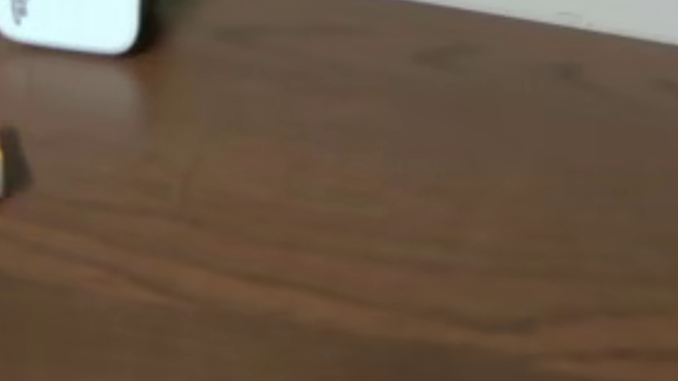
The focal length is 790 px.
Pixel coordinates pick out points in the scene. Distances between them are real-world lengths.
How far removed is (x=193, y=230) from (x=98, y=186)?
55mm

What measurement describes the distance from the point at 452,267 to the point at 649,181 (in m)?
0.149

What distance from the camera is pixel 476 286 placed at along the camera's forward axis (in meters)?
0.356

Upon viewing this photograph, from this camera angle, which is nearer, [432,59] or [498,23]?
[432,59]

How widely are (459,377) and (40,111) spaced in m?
0.264

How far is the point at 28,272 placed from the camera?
1.103ft

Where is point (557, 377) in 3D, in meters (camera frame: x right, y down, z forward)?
(0.088, 0.074, 0.319)

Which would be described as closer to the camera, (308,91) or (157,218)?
(157,218)

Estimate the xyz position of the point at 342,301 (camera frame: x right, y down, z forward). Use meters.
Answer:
(0.002, 0.046, 0.341)

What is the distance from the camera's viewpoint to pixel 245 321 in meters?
0.327

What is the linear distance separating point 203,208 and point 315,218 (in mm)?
53

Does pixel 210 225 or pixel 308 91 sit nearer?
pixel 210 225

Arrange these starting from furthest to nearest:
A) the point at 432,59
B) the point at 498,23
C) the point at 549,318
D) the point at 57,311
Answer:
1. the point at 498,23
2. the point at 432,59
3. the point at 549,318
4. the point at 57,311

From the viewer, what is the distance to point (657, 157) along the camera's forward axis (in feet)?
1.502

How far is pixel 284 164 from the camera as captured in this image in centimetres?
41.5

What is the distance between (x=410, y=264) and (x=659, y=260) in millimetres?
126

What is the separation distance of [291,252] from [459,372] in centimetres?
9.3

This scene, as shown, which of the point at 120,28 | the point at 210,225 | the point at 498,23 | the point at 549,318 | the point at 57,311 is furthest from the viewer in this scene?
the point at 498,23

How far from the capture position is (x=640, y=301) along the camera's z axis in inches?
14.07

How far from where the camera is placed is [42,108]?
433 millimetres

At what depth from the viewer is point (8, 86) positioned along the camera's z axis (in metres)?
0.445

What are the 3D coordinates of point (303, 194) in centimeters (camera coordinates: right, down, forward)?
(-1.7, 0.1, 39.7)

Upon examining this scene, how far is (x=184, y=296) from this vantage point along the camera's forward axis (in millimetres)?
333
